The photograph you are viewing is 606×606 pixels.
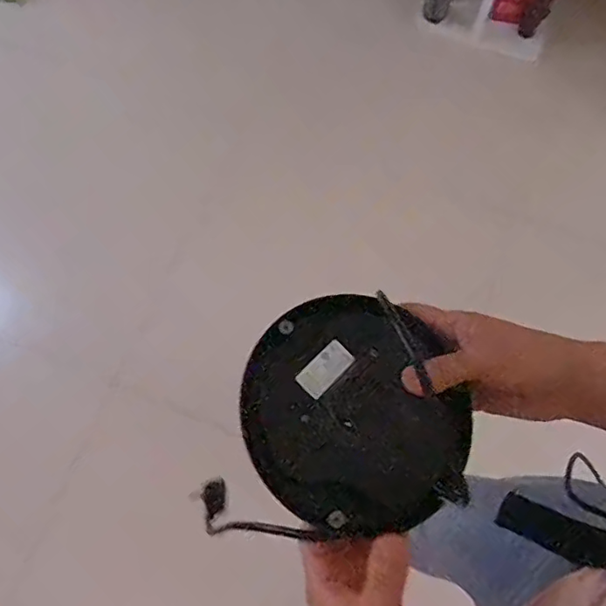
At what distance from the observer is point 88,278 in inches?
108.30

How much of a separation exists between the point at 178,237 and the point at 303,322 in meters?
2.40

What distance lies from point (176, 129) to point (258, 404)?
211.9 centimetres

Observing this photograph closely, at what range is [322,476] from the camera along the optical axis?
320 mm

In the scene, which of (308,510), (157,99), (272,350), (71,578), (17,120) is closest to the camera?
(308,510)

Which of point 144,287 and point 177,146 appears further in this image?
point 144,287

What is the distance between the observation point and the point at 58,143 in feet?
8.43

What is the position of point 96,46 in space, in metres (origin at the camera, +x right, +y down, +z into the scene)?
(-0.853, -1.059, 2.201)

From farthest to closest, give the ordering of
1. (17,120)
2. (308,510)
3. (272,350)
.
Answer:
1. (17,120)
2. (272,350)
3. (308,510)

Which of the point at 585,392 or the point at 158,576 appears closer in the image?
the point at 585,392

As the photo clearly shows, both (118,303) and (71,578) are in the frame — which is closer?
(71,578)

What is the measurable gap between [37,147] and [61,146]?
0.13 metres

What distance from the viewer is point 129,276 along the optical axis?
2629 millimetres

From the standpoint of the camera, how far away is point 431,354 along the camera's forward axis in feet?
1.18

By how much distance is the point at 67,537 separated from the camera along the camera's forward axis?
1238 mm

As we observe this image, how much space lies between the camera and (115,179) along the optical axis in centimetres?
269.1

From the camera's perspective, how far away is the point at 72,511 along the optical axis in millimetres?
1286

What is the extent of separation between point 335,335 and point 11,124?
8.856 feet

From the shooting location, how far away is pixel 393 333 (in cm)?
36.2

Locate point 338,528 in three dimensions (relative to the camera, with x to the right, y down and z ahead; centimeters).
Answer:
(2.0, 13.1, 30.9)

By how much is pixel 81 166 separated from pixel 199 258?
848mm

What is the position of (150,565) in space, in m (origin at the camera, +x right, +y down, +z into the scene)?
(-0.337, 0.581, 1.179)

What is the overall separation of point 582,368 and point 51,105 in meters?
2.68
